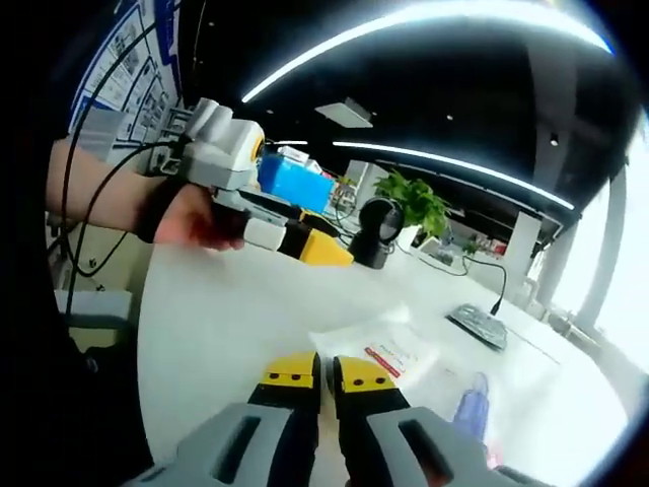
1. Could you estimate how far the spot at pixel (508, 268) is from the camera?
386.7 cm.
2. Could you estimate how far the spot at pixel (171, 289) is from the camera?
12.9 cm.
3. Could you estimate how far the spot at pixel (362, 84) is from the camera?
264.6 cm.
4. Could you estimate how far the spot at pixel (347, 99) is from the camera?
314.7 cm.
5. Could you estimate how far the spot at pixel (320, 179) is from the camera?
67.9 cm.
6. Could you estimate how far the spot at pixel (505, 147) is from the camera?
228.6 cm.
